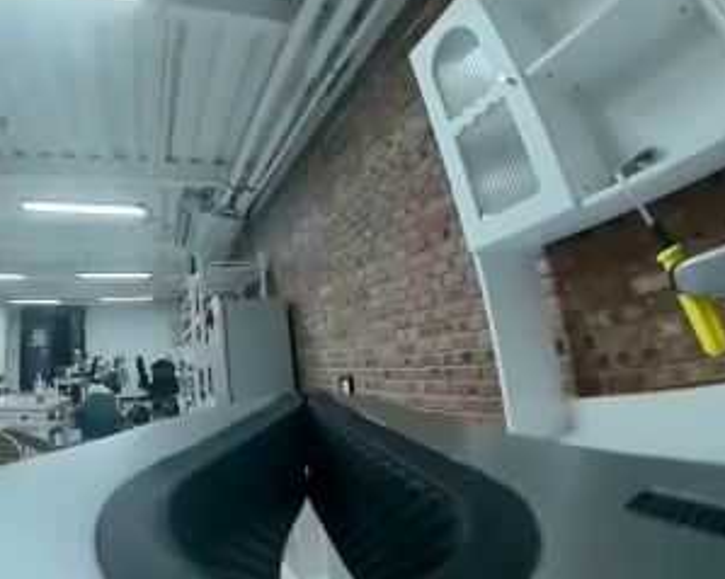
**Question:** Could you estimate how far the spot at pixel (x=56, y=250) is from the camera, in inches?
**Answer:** The camera is 138.1 inches from the spot at pixel (x=56, y=250).

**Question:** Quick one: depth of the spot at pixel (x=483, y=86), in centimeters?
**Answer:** The spot at pixel (x=483, y=86) sits about 81.3 centimeters away.

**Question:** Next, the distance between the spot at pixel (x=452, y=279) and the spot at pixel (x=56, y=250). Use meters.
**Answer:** My estimate is 4.535 meters.

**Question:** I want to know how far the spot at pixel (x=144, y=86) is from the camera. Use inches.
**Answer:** Its depth is about 76.7 inches.

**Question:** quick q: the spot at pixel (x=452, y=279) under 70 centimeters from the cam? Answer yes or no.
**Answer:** No

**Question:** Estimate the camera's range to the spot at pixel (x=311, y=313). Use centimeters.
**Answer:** It's 258.5 centimeters away.

